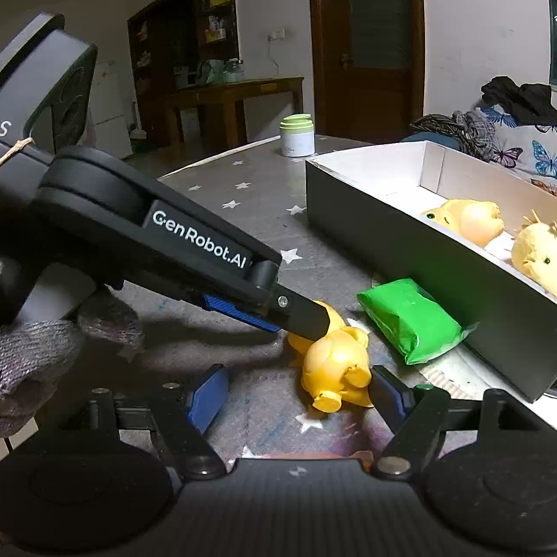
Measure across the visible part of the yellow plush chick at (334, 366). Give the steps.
Real size ≈ 4.0 cm
Edges: (331, 330), (339, 408)
Size in the image = √((339 − 331)² + (408 − 330)²) = 78 px
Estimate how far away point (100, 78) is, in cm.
278.9
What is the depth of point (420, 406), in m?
0.08
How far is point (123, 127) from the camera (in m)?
3.41
